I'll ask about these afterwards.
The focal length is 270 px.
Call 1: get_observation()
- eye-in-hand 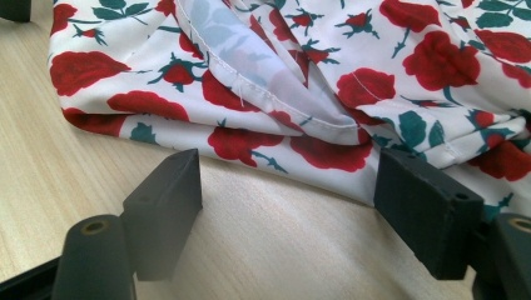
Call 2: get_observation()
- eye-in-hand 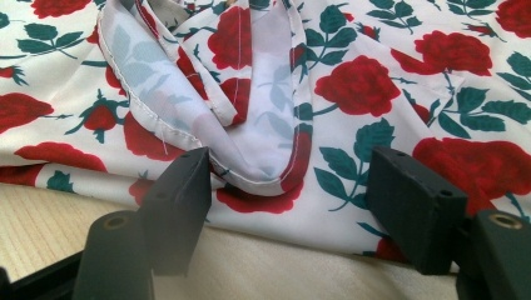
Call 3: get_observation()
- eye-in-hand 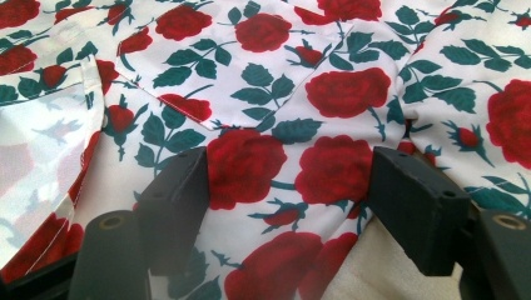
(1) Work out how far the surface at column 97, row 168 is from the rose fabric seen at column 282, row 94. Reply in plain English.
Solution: Looks like 8.5 cm.
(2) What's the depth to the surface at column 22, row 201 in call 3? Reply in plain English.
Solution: Depth: 10.2 cm.
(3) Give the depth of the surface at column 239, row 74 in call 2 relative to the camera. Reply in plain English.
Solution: Its depth is about 13.5 cm.
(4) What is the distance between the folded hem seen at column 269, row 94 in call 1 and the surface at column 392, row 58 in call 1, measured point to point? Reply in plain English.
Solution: It's about 6.8 cm.
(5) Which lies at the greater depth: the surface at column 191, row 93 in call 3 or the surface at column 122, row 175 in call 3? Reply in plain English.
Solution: The surface at column 191, row 93 in call 3, by depth.
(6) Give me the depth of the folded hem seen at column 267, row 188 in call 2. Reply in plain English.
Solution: 10.3 cm from the camera.
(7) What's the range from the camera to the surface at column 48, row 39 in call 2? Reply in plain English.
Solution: About 15.1 cm.
